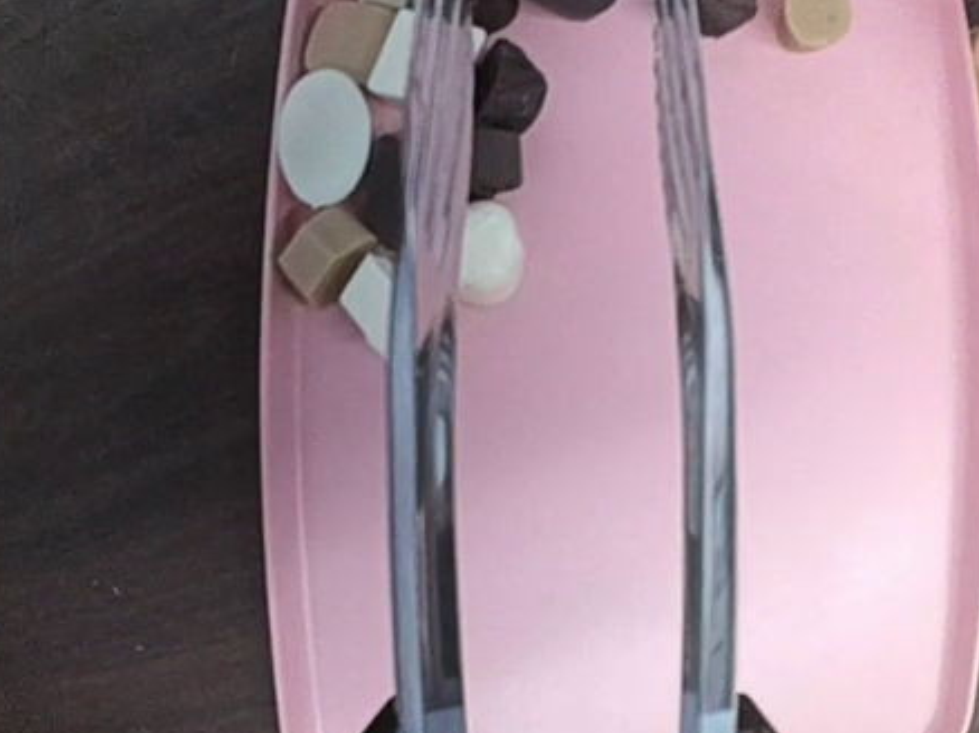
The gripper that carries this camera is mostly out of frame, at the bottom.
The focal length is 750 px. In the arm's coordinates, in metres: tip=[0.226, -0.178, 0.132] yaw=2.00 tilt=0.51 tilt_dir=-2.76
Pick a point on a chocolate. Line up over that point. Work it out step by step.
Chocolate: pixel (508, 94)
Where the gripper would land: (555, 558)
Gap right in the picture ≈ -0.014 m
Gap up in the picture ≈ 0.127 m
Picture right, in the arm's axes = (cos(yaw), sin(yaw)) = (cos(2.00), sin(2.00)) = (-0.416, 0.909)
Picture up, in the arm's axes = (-sin(yaw), cos(yaw)) = (-0.909, -0.416)
Move = gap right · picture right + gap up · picture up = -0.014 · (-0.416, 0.909) + 0.127 · (-0.909, -0.416) = (-0.110, -0.066) m
Target = tip + move = (0.226, -0.178) + (-0.110, -0.066) = (0.116, -0.244) m
Length of the move = √((-0.110)² + (-0.066)²) = 0.128 m
Lined up before moving (within 0.02 m)? 0.128 ≥ 0.02, so no
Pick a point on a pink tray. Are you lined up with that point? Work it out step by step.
Pink tray: pixel (850, 168)
Where the gripper would land: (555, 558)
Gap right in the picture ≈ 0.091 m
Gap up in the picture ≈ 0.118 m
Picture right, in the arm's axes = (cos(yaw), sin(yaw)) = (cos(2.00), sin(2.00)) = (-0.416, 0.909)
Picture up, in the arm's axes = (-sin(yaw), cos(yaw)) = (-0.909, -0.416)
Move = gap right · picture right + gap up · picture up = 0.091 · (-0.416, 0.909) + 0.118 · (-0.909, -0.416) = (-0.145, 0.034) m
Target = tip + move = (0.226, -0.178) + (-0.145, 0.034) = (0.081, -0.144) m
Length of the move = √((-0.145)² + 0.034²) = 0.149 m
Lined up (within 0.02 m)? 0.149 ≥ 0.02, so no
